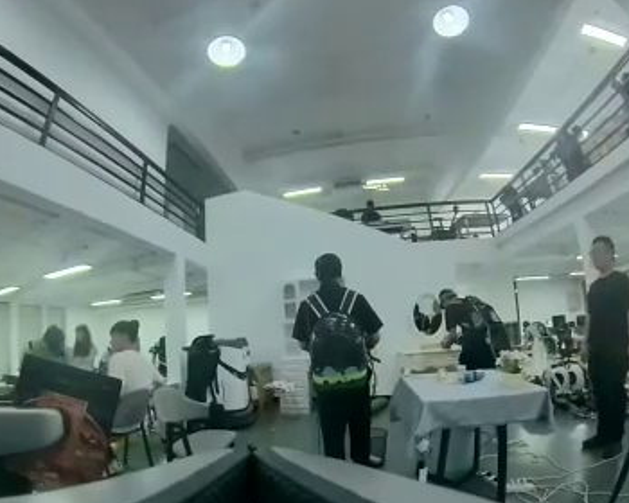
Question: does the point at [124, 236] sit further than 22 ft away from the lens
Answer: nope

Question: What is the depth value of the point at [360, 234]?
Answer: Seen from the camera, the point at [360, 234] lies at a depth of 15.7 ft.

Question: which of the point at [230, 74] and the point at [232, 387] does the camera see from farther away
Answer: Measured from the camera, the farther of the point at [230, 74] and the point at [232, 387] is the point at [230, 74].

Question: Which lies at the greater depth: the point at [13, 270] or the point at [392, 457]?
Answer: Comparing how far the point at [13, 270] and the point at [392, 457] are from the camera, the farther is the point at [13, 270].

Question: Please give distance of the point at [13, 270] from the point at [124, 236].
Answer: The point at [13, 270] and the point at [124, 236] sit about 9.8 ft from each other.

Question: how far away is the point at [293, 379] from the camera in this shot
Answer: The z-distance from the camera to the point at [293, 379] is 12.3 ft.

Question: Tell me how far it is between the point at [360, 234] and the point at [230, 74].
Answer: Measured point to point, the point at [360, 234] and the point at [230, 74] are 13.4 ft apart.

